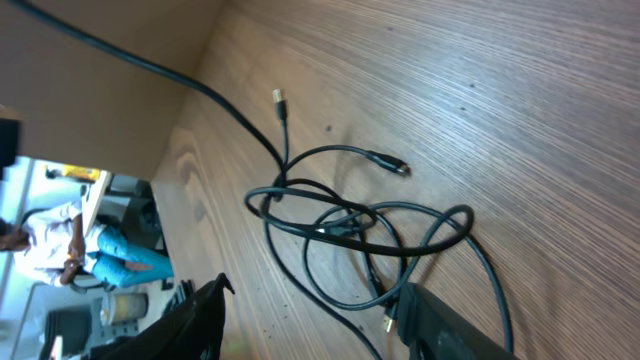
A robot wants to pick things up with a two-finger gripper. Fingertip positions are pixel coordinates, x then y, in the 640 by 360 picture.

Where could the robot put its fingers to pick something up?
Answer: [[303, 246], [309, 218]]

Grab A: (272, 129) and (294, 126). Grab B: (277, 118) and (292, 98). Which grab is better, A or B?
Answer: B

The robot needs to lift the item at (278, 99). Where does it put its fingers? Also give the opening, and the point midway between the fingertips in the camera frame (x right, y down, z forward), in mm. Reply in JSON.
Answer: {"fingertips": [[274, 114], [292, 94]], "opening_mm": 45, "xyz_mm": [-50, -111, 482]}

